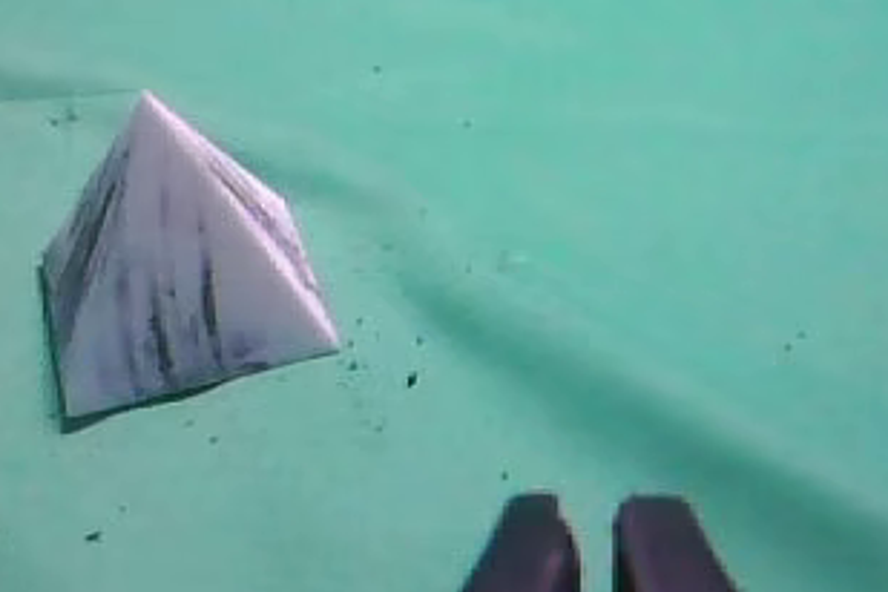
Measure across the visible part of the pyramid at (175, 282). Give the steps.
Physical size ≈ 6.1 cm
Edge pixels: (130, 115), (204, 384)
Size in pixels = √((204 - 130)² + (384 - 115)²) = 279 px
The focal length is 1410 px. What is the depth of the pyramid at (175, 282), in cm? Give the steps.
Depth = focal length × physical size / size in pixels = 1410 × 6.1 / 279 = 30.8 cm
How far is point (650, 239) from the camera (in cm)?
36.5
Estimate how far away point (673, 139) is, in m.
0.400
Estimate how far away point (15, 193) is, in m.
0.371
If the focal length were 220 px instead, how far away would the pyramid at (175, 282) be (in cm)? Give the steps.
Depth = focal length × physical size / size in pixels = 220 × 6.1 / 279 = 4.8 cm
